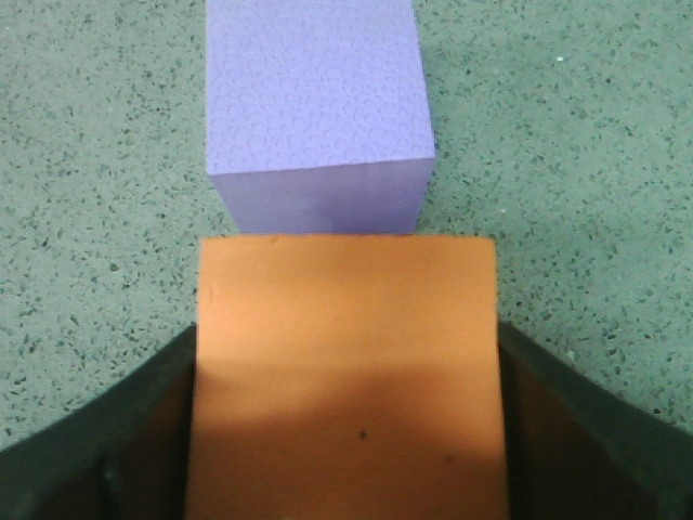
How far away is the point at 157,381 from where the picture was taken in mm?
87

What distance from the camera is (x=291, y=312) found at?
9.7cm

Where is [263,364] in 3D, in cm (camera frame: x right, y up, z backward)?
(-1.5, -2.3, -9.5)

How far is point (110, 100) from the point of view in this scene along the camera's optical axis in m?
0.217

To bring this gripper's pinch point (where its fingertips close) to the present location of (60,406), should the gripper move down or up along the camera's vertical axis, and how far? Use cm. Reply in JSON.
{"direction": "down", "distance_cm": 2.3}

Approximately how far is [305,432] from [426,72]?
16.6 cm

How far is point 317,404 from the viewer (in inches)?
3.71

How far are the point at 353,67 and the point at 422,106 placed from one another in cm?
2.3

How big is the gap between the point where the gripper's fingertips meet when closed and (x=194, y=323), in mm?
87

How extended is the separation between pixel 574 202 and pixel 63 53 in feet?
0.702

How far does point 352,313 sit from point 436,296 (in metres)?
0.016

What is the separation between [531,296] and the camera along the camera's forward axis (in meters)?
0.187

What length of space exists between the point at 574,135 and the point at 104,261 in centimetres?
18.2

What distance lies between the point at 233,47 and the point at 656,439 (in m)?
0.136

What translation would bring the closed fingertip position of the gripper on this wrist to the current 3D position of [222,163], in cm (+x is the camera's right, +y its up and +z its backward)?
(-3.2, 5.3, -2.3)

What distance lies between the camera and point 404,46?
0.492 feet

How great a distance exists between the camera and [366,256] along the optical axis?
10.0cm

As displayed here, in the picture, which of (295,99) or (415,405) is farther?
(295,99)

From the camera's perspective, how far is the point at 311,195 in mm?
154

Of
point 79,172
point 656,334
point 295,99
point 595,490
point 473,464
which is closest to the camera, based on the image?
point 595,490

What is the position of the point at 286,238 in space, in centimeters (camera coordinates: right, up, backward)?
(-1.1, 0.0, -10.0)

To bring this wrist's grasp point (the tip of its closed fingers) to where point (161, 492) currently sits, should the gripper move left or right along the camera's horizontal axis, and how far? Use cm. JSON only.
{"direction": "left", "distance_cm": 2.8}

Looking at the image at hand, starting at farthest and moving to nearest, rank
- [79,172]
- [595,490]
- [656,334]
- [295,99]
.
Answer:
[79,172] → [656,334] → [295,99] → [595,490]

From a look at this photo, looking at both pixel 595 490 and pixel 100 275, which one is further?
pixel 100 275

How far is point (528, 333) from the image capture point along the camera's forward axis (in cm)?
18.2

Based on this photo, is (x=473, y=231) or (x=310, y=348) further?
(x=473, y=231)

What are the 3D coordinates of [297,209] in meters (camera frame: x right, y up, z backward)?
(-0.015, 0.009, -0.163)
